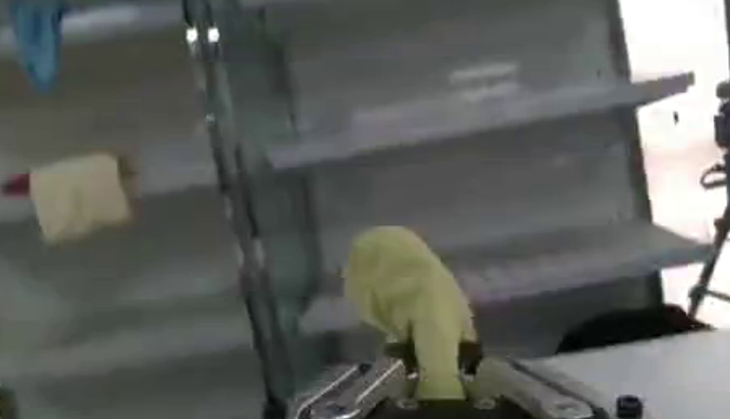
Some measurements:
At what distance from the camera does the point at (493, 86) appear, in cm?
roughly 143.7 centimetres
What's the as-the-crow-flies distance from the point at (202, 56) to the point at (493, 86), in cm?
roughly 78.2 centimetres
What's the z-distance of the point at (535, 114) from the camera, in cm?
roughly 106.7 centimetres
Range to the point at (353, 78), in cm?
roughly 145.8 centimetres
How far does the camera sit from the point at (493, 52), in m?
roughly 1.428 metres
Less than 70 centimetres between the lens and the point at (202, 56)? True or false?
false
